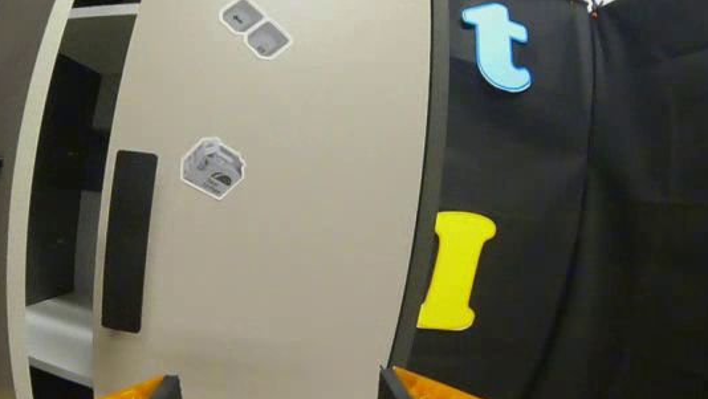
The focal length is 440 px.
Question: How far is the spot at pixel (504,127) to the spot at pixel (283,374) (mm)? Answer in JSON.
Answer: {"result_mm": 886}

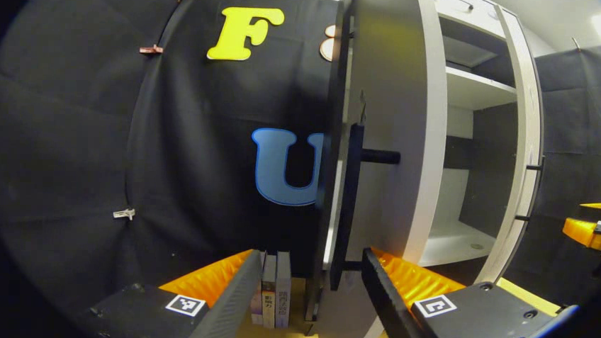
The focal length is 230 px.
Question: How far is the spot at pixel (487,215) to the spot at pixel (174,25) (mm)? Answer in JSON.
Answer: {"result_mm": 1434}

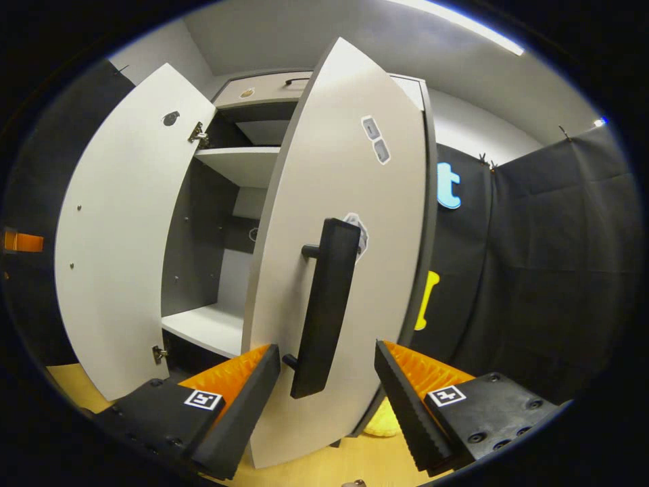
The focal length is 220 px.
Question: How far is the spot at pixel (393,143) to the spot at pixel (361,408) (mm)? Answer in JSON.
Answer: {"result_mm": 493}

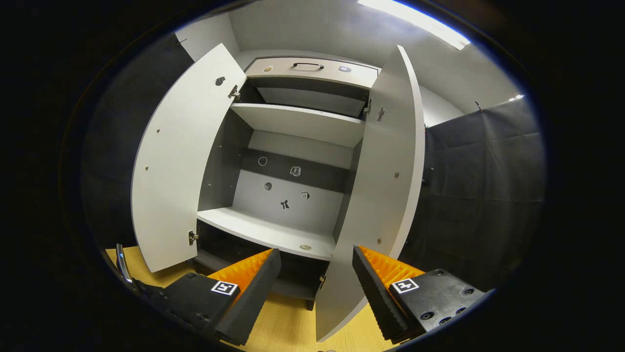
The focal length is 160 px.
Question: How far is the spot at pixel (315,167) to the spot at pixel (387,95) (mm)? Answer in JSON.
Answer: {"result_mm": 498}

